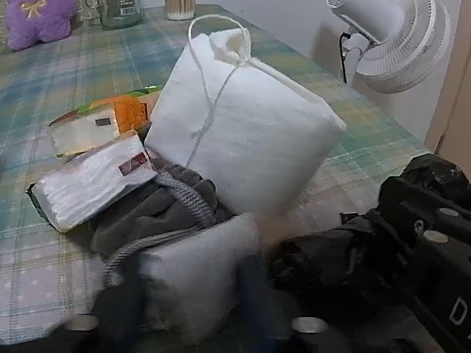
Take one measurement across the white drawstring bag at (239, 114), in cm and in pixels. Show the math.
Real size ~ 5.8 cm
Edge pixels: (198, 172), (273, 69)
Size in the image = sqrt((273 - 198)**2 + (172 - 69)**2) = 127 px
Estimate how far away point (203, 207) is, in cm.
14.1
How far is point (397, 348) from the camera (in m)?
0.07
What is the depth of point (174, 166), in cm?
15.3
